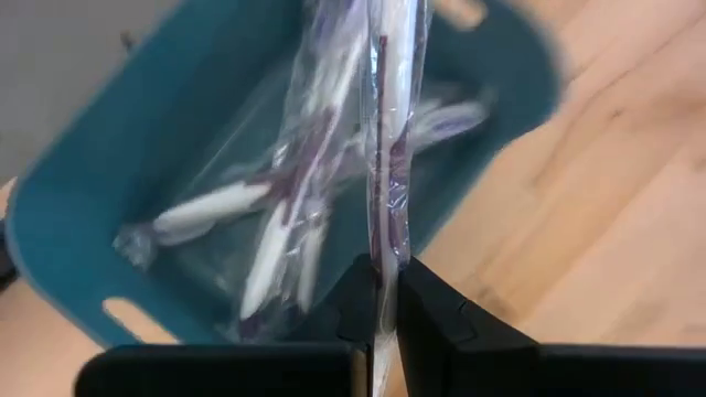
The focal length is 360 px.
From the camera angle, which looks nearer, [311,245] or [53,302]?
[53,302]

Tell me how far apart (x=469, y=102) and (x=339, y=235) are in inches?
3.98

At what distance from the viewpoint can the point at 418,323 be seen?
7.3 cm

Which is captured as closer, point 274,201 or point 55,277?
point 55,277

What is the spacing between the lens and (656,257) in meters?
0.22

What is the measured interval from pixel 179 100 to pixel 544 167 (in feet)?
0.69

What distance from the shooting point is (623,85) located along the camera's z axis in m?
0.23

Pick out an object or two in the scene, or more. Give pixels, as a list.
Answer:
- wrapped toothbrush (388, 164)

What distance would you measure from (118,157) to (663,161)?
309mm

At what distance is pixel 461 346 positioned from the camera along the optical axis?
5.6cm

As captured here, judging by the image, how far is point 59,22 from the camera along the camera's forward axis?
0.22 meters

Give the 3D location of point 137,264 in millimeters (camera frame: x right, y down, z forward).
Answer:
(-105, 30, 171)

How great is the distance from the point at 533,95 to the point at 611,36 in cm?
13.5

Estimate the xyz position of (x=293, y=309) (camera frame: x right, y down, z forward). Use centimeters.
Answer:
(-3.2, 5.6, 18.6)

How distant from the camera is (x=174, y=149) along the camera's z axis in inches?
7.18

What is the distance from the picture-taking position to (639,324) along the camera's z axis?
0.22m

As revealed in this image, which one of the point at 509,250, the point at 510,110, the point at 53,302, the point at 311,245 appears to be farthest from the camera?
the point at 509,250

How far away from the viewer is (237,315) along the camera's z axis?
17.5 centimetres
